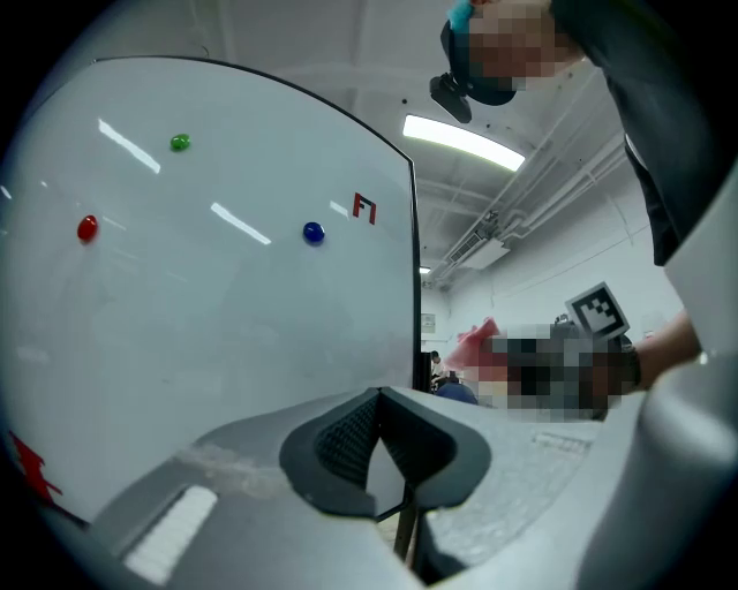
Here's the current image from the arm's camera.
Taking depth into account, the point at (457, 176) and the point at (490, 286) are 2.2 metres apart.
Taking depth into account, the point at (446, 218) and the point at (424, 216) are 0.4 metres apart.
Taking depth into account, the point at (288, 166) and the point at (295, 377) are 0.3 metres apart.
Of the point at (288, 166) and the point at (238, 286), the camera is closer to the point at (238, 286).
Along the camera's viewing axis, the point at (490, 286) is 3.2 metres out.
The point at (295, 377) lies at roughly 0.2 metres from the camera.
